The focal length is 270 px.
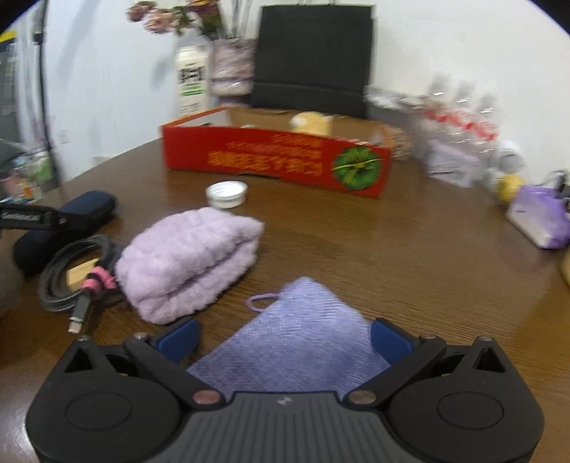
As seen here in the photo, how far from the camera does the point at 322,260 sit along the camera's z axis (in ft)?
0.717

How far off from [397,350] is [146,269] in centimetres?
13.4

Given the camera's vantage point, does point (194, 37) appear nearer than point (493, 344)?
No

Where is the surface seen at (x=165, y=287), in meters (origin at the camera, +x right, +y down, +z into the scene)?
(-0.066, 0.017, 0.135)

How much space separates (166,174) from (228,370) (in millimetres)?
325

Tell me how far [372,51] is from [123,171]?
1.651 feet

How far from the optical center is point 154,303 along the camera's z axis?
0.135 m

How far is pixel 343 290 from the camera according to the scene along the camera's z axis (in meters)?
0.193

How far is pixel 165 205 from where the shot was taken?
279 mm

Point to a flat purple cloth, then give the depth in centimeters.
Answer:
[299,334], 14.9 centimeters

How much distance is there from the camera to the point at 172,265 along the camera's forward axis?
0.137 m

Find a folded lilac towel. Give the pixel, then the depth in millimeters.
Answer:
[189, 260], 145 millimeters

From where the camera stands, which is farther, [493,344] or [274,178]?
[274,178]

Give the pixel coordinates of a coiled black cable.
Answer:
(52, 277)

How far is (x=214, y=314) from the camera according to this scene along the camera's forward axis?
0.167m

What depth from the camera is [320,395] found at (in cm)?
5.6

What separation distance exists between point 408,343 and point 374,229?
187 millimetres

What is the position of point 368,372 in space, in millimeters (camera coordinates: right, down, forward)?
(45, 63, 130)

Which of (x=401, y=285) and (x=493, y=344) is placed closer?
(x=493, y=344)

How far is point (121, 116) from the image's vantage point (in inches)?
31.83
